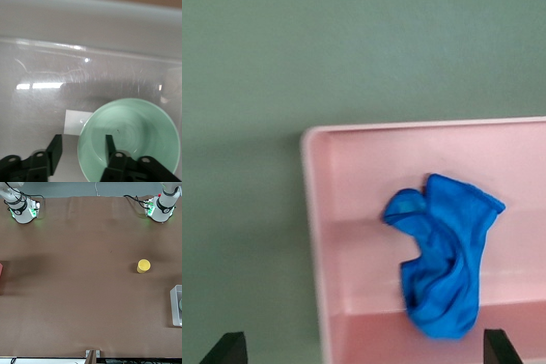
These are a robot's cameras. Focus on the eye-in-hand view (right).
sideways move needed to align with the rag at (443, 263)? Answer in a sentence.
The side-to-side move that centers the gripper on the rag at (443, 263) is 0.068 meters to the right.
Is the rag at (443, 263) still farther away than 0.34 meters along the line the tool tip is pointing?
No.
